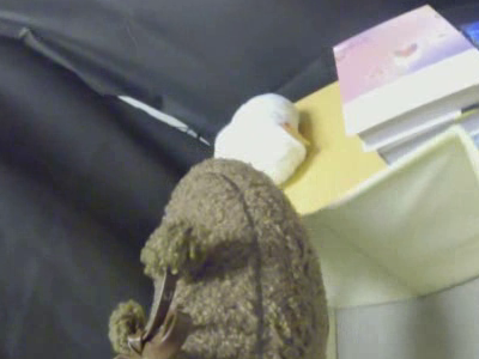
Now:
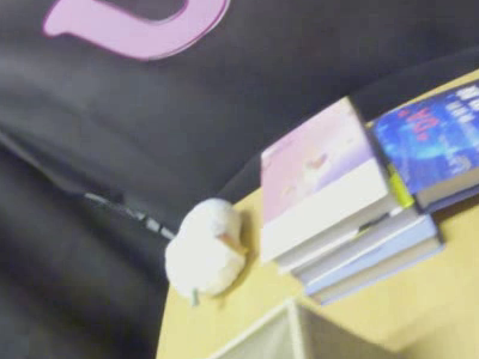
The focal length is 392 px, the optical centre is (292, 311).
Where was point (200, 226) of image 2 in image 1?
[258, 114]
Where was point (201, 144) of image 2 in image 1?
[257, 47]
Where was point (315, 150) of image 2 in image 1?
[401, 41]
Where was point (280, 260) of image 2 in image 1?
[368, 135]
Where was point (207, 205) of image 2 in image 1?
[264, 98]
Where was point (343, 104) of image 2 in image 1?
[425, 10]
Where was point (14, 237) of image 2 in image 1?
[40, 137]
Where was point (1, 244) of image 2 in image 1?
[25, 145]
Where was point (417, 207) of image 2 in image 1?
out of view
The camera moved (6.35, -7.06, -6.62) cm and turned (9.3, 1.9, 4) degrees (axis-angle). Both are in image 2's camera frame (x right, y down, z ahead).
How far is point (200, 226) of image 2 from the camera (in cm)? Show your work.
In image 1: (258, 114)
Lens distortion: too large to triangulate
Depth ~ 57.2 cm
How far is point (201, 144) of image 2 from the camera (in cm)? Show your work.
In image 1: (257, 47)
Lens distortion: too large to triangulate
Depth ~ 73.8 cm
